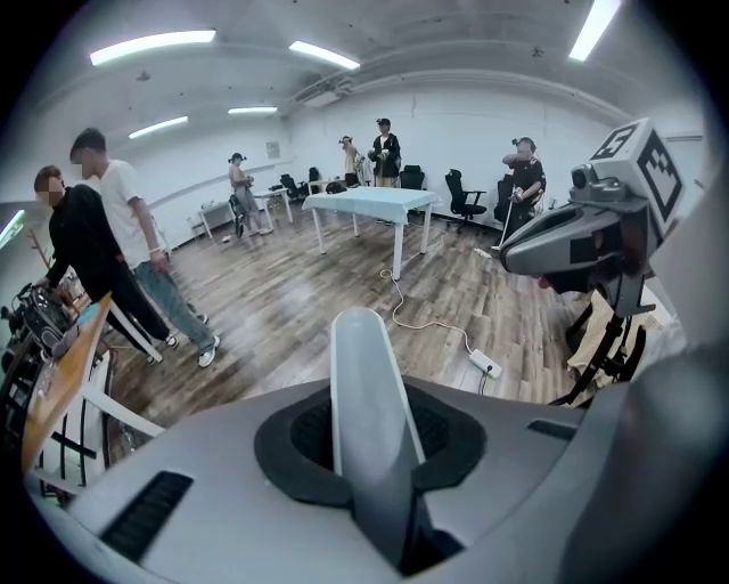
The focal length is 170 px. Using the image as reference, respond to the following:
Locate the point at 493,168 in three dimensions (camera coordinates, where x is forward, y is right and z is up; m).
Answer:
(2.261, 2.290, 2.203)

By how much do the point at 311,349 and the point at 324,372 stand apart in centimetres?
20.0

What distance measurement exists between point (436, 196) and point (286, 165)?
19.013ft

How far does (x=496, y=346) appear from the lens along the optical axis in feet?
3.467

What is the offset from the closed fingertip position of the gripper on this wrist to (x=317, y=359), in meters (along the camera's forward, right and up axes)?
(0.950, -0.325, -0.396)

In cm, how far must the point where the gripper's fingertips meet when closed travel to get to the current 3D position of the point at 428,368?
105.0

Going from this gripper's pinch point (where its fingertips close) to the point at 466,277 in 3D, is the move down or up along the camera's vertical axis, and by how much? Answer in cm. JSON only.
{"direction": "up", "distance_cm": 20.0}

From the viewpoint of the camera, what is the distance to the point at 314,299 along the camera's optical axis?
1525 mm

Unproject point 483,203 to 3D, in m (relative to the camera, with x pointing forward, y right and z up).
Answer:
(2.702, 2.248, 1.675)

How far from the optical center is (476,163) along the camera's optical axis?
239.7cm

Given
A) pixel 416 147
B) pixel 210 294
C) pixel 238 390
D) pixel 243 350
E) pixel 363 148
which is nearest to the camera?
pixel 238 390

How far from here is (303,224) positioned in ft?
11.094

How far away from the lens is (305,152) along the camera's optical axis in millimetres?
4396

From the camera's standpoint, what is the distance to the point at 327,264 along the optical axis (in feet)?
6.622

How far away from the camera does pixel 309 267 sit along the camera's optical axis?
1971mm

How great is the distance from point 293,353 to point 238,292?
113.0 centimetres

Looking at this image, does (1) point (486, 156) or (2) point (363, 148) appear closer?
(1) point (486, 156)

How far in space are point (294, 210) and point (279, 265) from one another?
3.274 m

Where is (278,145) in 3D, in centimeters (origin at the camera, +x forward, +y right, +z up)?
(430.9, -287.6, 482.1)

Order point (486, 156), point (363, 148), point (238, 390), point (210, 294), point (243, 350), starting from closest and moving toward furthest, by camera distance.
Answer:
point (238, 390)
point (243, 350)
point (210, 294)
point (486, 156)
point (363, 148)

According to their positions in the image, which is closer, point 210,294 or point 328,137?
point 210,294

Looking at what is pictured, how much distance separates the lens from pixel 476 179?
2555mm

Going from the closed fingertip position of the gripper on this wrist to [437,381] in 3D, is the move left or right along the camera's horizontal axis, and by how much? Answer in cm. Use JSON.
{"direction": "right", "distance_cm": 42.3}

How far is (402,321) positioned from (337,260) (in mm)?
1158

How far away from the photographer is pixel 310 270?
190.8 centimetres

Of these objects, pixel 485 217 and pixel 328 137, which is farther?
pixel 328 137

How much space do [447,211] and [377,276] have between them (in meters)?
2.617
